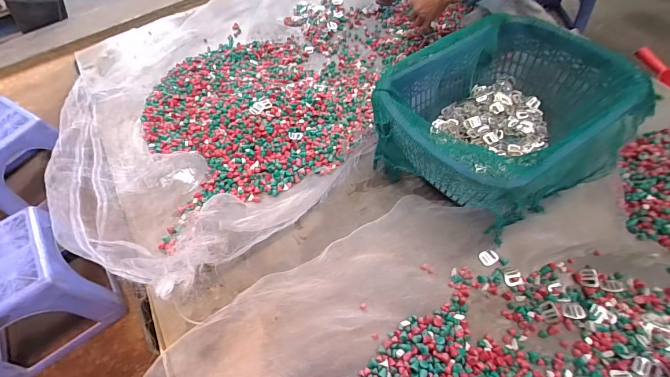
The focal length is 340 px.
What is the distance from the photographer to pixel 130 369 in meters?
0.720

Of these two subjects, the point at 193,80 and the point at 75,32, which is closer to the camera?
the point at 193,80

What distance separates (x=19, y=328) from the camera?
78.1cm

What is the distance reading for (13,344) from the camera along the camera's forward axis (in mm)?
775

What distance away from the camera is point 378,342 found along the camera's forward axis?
583 millimetres

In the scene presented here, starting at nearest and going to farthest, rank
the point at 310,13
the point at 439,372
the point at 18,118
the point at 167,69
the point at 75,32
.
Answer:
the point at 439,372, the point at 18,118, the point at 167,69, the point at 310,13, the point at 75,32

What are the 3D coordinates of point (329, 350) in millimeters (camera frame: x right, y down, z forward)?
(-9, 272, 580)

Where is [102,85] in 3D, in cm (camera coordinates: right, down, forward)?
(-71.0, -31.3, 102.2)

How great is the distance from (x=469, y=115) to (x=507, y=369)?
1.795 feet

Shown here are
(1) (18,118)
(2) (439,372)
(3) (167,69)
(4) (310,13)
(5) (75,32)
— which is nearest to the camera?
(2) (439,372)

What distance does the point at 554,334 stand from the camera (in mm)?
602

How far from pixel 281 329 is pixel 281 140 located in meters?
0.431

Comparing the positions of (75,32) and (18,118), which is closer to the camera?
(18,118)

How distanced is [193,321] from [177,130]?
0.502m

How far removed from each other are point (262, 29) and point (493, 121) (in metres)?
0.825

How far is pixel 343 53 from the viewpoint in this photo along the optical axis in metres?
1.056

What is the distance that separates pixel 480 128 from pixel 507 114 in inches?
3.20

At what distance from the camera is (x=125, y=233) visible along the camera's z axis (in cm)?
73.8

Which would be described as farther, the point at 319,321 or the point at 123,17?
the point at 123,17

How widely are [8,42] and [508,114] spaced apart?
83.65 inches

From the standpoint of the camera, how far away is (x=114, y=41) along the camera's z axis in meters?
1.236

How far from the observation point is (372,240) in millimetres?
686

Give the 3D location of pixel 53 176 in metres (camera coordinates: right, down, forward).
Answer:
(-0.574, -0.026, 0.682)
